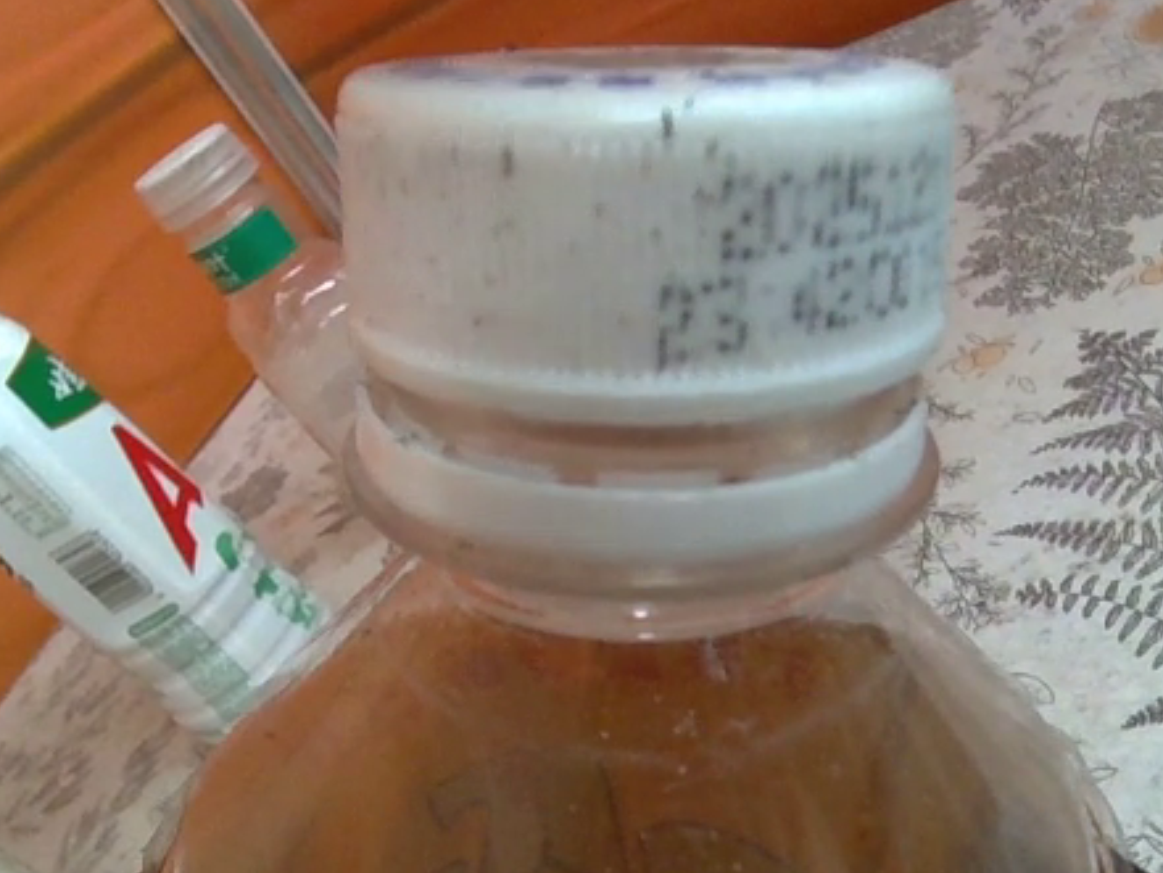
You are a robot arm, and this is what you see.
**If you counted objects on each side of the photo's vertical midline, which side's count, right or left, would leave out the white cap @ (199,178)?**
right

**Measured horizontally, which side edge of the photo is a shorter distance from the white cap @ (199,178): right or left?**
left

